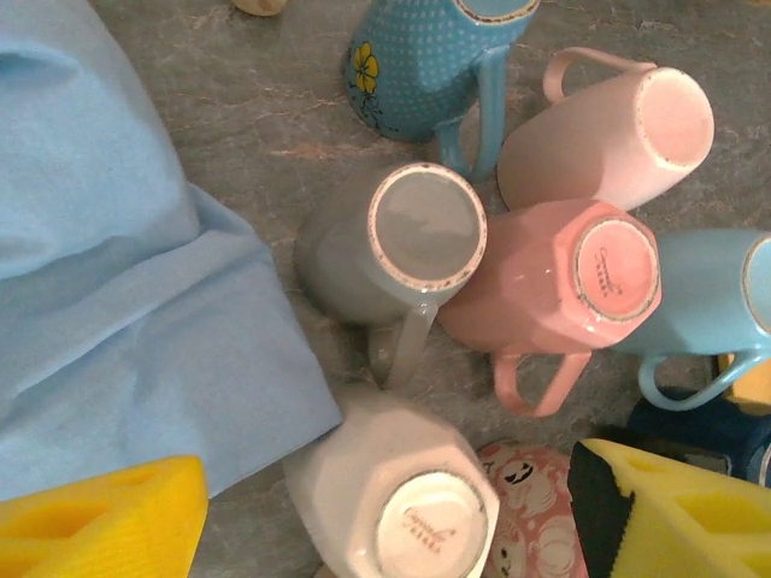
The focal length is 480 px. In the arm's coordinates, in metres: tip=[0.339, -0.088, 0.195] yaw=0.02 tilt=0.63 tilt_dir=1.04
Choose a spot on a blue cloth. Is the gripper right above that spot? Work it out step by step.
Blue cloth: pixel (153, 343)
Going straight down, the gripper lands at: (285, 388)
Offset right in the image ≈ -0.057 m
Offset up in the image ≈ 0.022 m
Image right, in the arm's axes = (cos(yaw), sin(yaw)) = (cos(0.02), sin(0.02)) = (1.000, 0.020)
Image up, in the arm's axes = (-sin(yaw), cos(yaw)) = (-0.020, 1.000)
Move = offset right · image right + offset up · image up = -0.057 · (1.000, 0.020) + 0.022 · (-0.020, 1.000) = (-0.057, 0.021) m
Target = tip + move = (0.339, -0.088) + (-0.057, 0.021) = (0.282, -0.067) m
Distance to move = √((-0.057)² + 0.021²) = 0.061 m
Lined up (within 0.02 m)? 0.061 ≥ 0.02, so no
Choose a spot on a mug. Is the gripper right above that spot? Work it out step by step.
Mug: pixel (619, 141)
Going straight down, the gripper lands at: (285, 388)
Offset right in the image ≈ 0.158 m
Offset up in the image ≈ 0.118 m
Image right, in the arm's axes = (cos(yaw), sin(yaw)) = (cos(0.02), sin(0.02)) = (1.000, 0.020)
Image up, in the arm's axes = (-sin(yaw), cos(yaw)) = (-0.020, 1.000)
Move = offset right · image right + offset up · image up = 0.158 · (1.000, 0.020) + 0.118 · (-0.020, 1.000) = (0.156, 0.121) m
Target = tip + move = (0.339, -0.088) + (0.156, 0.121) = (0.495, 0.033) m
Distance to move = √(0.156² + 0.121²) = 0.197 m
Lined up (within 0.02 m)? 0.197 ≥ 0.02, so no
